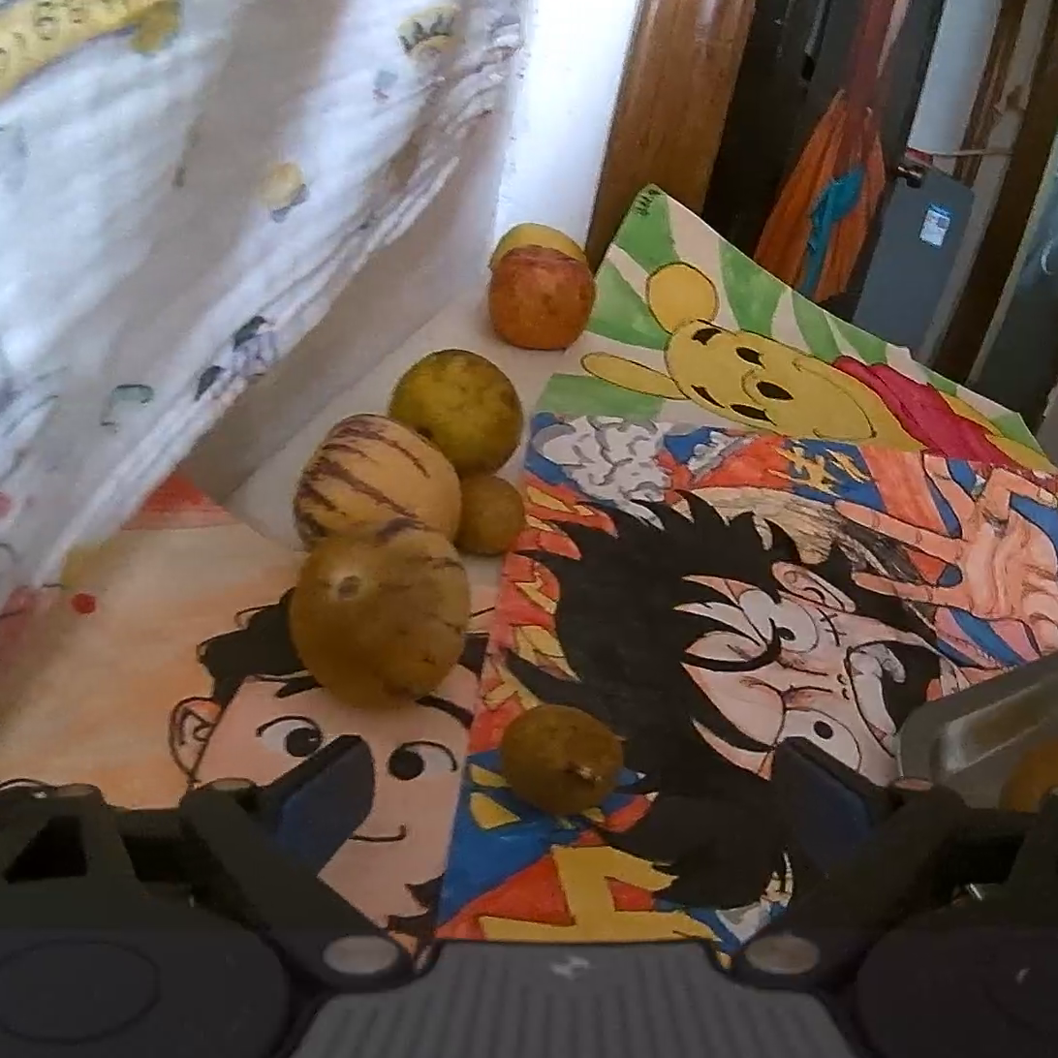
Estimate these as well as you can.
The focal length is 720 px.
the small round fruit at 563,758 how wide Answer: 1.1 inches.
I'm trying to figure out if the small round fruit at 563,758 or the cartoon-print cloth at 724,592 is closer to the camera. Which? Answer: The small round fruit.
